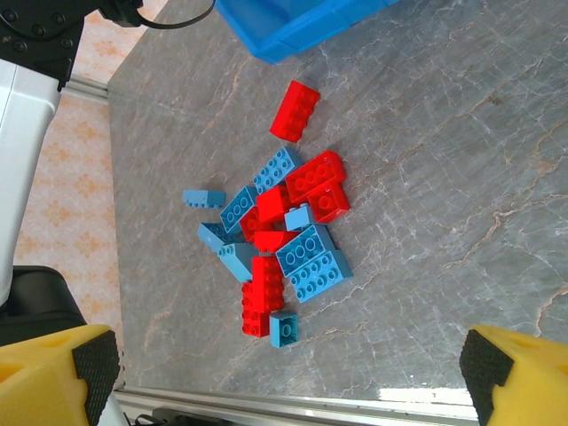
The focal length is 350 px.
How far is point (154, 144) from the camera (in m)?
0.663
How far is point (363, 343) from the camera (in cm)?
34.1
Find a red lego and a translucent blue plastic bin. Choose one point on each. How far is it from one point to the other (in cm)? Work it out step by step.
Red lego: at (300, 99), depth ≈ 38.2 cm
Translucent blue plastic bin: at (269, 19), depth ≈ 40.1 cm
Difference across the image ≈ 10.5 cm
Depth difference = 40.1 - 38.2 = 1.9 cm
Straight-line distance = √(difference across the image² + depth difference²) = √(10.5² + 1.9²) = 10.7 cm
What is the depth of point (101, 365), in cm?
8.6
